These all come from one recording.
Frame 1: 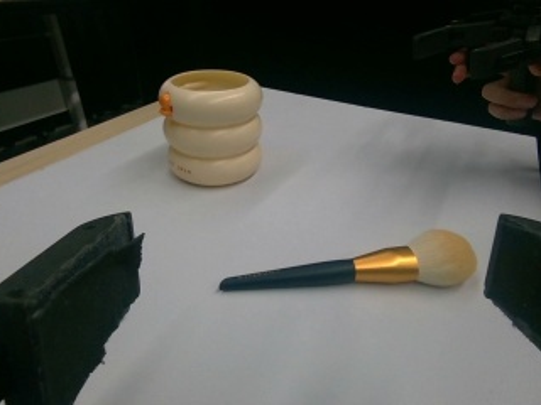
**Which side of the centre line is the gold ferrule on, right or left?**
right

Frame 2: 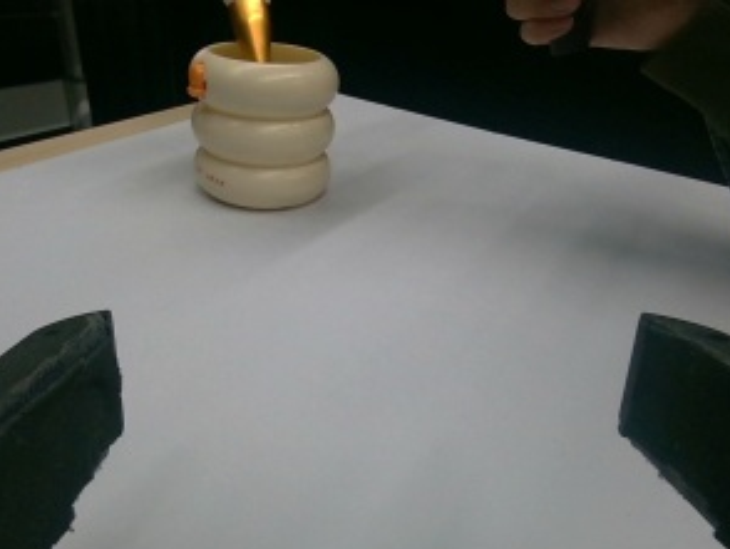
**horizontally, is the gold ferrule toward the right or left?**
left

